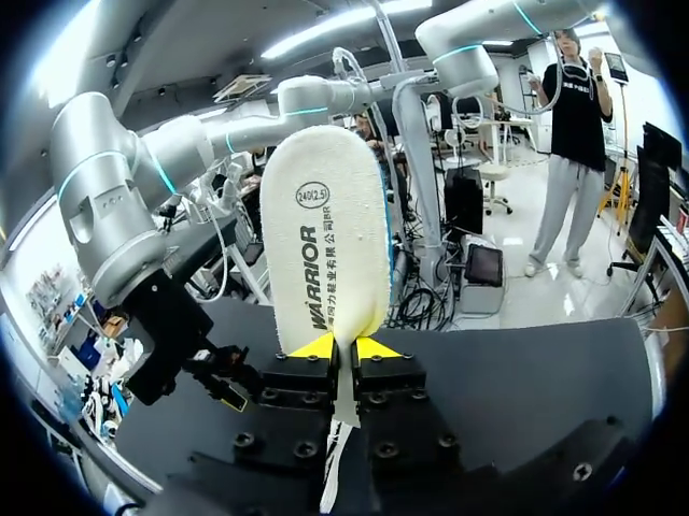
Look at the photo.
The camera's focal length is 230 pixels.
I'm wondering how far the insole at (328, 247) is from the spot at (280, 414).
1) 3.4 cm 2) 13.0 cm 3) 6.6 cm 4) 1.7 cm
3) 6.6 cm

I'm wondering how far the spot at (487, 340) is from the spot at (291, 245).
1) 104.6 cm 2) 21.8 cm 3) 62.1 cm 4) 36.8 cm
4) 36.8 cm

I'm wondering how far the spot at (205, 253) is from the spot at (219, 304).
1) 35.5 cm 2) 74.7 cm
2) 74.7 cm

